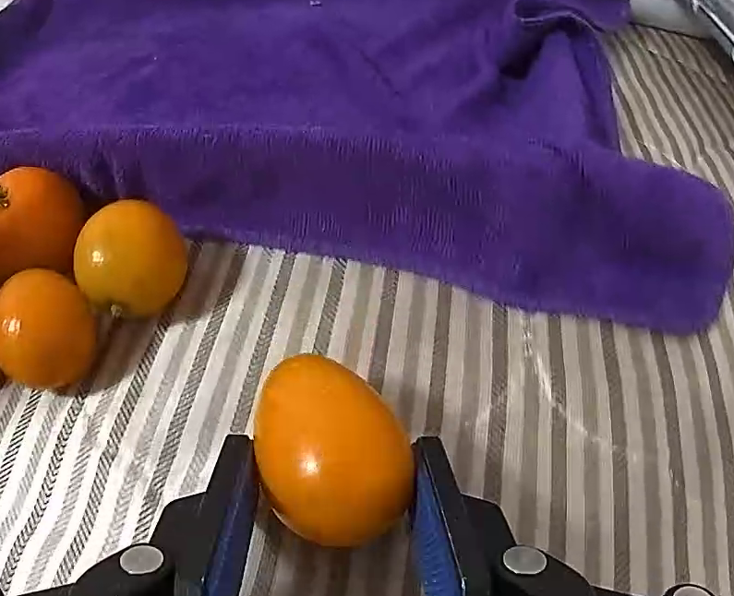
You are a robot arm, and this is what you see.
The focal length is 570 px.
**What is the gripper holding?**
A smooth, oval orange object

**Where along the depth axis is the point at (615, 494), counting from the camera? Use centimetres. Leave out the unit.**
12.0

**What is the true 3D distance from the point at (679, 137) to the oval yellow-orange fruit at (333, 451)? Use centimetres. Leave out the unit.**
20.7

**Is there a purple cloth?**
Yes, there is.

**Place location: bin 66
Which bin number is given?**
Bin 66

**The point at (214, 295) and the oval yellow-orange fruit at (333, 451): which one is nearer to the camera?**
oval yellow-orange fruit at (333, 451)

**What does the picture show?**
A gripper with two black and blue fingers is around an oval orange object on a striped cloth, with more round orange objects at the left and a purple cloth behind.

